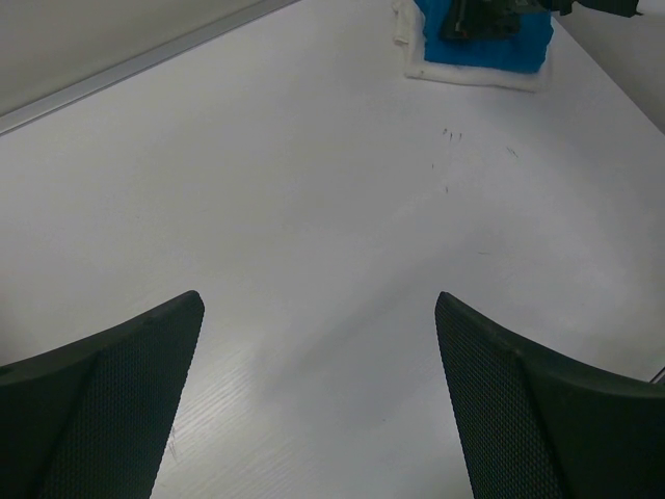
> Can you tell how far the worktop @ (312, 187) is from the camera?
roughly 0.516 m
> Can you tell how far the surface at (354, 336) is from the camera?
roughly 0.471 m
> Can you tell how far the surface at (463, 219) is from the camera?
roughly 0.530 m
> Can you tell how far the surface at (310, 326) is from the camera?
roughly 0.468 m
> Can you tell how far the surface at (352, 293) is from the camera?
roughly 0.484 m
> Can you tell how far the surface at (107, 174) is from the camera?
roughly 0.488 m
